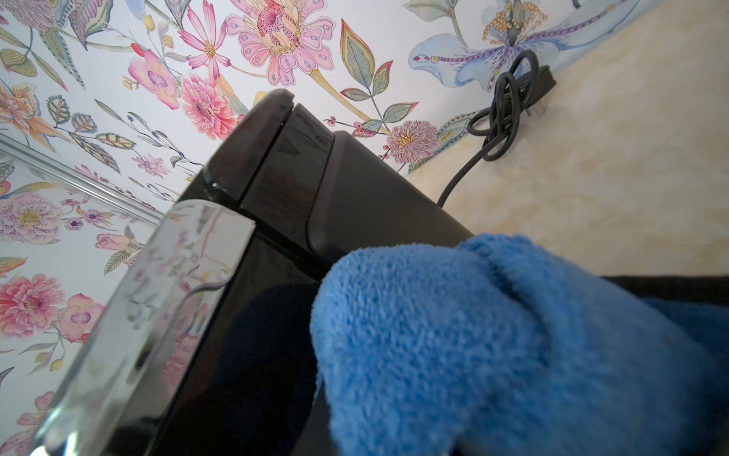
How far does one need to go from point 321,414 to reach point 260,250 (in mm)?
52

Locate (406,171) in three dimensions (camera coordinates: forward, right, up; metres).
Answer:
(0.489, 0.095, 0.085)

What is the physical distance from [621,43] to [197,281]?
389 millimetres

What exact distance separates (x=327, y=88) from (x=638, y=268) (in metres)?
0.394

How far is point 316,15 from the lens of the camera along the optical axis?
331 mm

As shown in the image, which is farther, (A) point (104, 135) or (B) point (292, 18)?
(A) point (104, 135)

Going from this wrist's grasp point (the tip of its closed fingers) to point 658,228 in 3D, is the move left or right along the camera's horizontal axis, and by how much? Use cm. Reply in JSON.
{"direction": "right", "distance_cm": 19.5}

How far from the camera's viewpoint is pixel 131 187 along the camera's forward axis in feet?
2.378

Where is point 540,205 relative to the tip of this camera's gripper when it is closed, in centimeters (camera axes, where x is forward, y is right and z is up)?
(13.9, 16.9, 6.2)

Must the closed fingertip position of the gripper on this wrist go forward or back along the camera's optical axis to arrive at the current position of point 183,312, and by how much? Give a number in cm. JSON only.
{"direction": "back", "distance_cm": 2.4}

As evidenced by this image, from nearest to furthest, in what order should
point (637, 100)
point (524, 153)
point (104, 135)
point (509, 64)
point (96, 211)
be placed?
point (637, 100)
point (524, 153)
point (509, 64)
point (104, 135)
point (96, 211)

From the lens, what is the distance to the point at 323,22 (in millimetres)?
335

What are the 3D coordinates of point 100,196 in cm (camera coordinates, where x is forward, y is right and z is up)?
(74.3, -74.6, 6.0)

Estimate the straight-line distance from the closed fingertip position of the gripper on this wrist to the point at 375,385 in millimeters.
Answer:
45

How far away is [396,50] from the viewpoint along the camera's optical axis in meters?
0.342

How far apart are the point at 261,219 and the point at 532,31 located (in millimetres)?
378

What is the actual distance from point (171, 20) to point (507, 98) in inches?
18.43

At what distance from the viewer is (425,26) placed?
317 mm

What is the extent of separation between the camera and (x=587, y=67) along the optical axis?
0.864 ft

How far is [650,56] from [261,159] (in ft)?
1.082

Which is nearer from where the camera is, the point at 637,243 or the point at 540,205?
the point at 637,243

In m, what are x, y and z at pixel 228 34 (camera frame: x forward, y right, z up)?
(0.369, -0.185, 0.249)

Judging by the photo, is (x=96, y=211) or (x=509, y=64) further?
(x=96, y=211)

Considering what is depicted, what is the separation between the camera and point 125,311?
6.8cm

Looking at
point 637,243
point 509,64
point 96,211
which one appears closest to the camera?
point 637,243

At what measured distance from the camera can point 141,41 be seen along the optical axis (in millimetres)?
405

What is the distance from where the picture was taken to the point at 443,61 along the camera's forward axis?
13.40 inches
